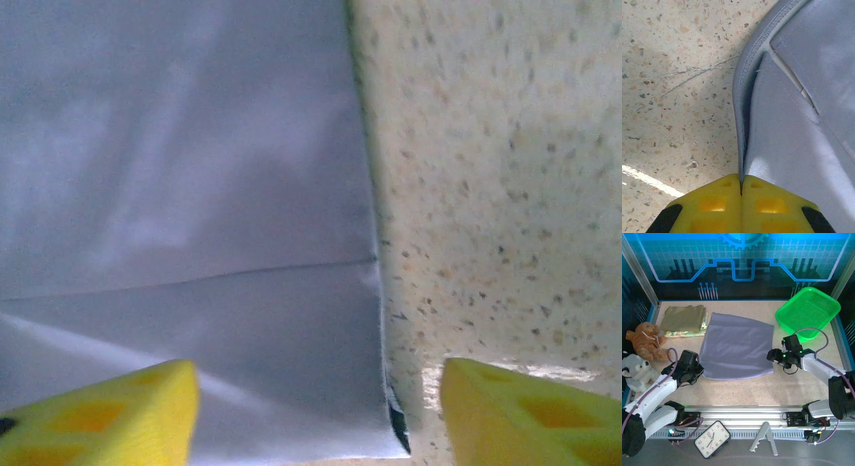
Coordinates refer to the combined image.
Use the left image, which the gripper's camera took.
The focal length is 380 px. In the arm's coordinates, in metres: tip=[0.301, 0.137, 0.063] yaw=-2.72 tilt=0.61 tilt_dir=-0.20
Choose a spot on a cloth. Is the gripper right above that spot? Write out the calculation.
Cloth: pixel (194, 194)
Spot straight below the gripper: (386, 318)
Offset right in the picture ≈ -0.090 m
Offset up in the picture ≈ 0.045 m
Picture right, in the arm's axes = (cos(yaw), sin(yaw)) = (cos(-2.72), sin(-2.72)) = (-0.912, -0.409)
Picture up, in the arm's axes = (-sin(yaw), cos(yaw)) = (0.409, -0.912)
Move = offset right × picture right + offset up × picture up = -0.090 × (-0.912, -0.409) + 0.045 × (0.409, -0.912) = (0.100, -0.004) m
Goal = tip + move = (0.301, 0.137) + (0.100, -0.004) = (0.401, 0.133) m
Distance to move = √(0.100² + (-0.004)²) = 0.100 m
Lined up (within 0.02 m)? 0.100 ≥ 0.02, so no
